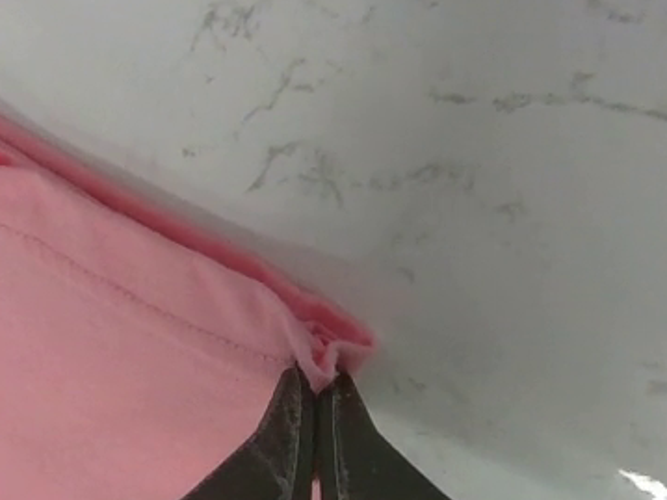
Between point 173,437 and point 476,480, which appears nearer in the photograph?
point 476,480

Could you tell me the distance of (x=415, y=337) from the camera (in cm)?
14.2

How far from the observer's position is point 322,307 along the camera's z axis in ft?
0.49

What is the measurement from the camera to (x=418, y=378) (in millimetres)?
144

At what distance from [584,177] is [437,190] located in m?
0.03

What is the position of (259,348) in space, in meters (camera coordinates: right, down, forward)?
(-0.016, 0.022, 0.160)

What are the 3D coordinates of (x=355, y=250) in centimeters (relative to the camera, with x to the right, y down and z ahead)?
(0.4, 0.0, 14.3)

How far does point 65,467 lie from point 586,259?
15.1cm

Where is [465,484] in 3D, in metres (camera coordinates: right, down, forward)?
(0.027, 0.048, 0.145)

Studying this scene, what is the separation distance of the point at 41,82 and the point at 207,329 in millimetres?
68

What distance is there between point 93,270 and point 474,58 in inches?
4.08

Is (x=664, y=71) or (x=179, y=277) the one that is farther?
(x=179, y=277)

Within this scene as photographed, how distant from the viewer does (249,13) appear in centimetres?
14.1

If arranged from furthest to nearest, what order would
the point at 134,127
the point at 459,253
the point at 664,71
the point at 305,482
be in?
the point at 134,127 > the point at 459,253 > the point at 664,71 > the point at 305,482

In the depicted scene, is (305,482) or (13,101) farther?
(13,101)

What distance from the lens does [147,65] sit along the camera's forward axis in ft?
0.50

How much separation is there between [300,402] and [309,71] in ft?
0.20

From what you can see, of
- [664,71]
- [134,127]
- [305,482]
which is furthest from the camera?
[134,127]

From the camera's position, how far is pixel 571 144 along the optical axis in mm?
122

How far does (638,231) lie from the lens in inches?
4.75

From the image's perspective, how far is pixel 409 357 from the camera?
0.472 feet

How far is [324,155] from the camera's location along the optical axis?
0.14m
